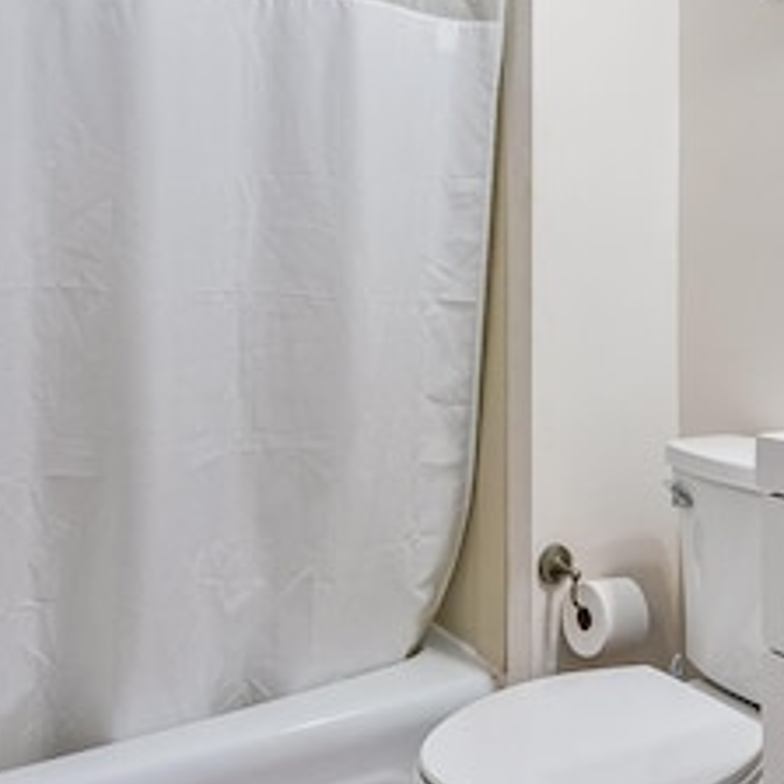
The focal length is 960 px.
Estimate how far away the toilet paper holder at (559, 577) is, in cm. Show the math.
Endpoints: (550, 543), (587, 626)
Physical size ≈ 15.6 cm
Size in the image = √((587 − 550)² + (626 − 543)²) = 91 px
Distance from the camera = focal length × physical size / size in the image = 960 × 15.6 / 91 = 164.6 cm
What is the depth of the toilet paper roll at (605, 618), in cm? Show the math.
Endpoints: (560, 618), (650, 618)
Physical size ≈ 14.9 cm
Size in the image = 650 − 560 = 90 px
Distance from the camera = focal length × physical size / size in the image = 960 × 14.9 / 90 = 158.9 cm
